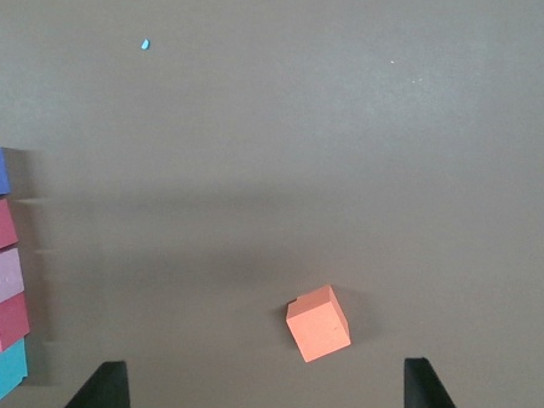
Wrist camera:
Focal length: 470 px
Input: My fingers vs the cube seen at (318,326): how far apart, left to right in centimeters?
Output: right by 3.7 cm
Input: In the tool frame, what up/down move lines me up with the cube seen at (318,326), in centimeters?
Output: down by 14.2 cm
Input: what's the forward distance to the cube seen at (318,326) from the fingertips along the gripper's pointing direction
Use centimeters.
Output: approx. 38.0 cm
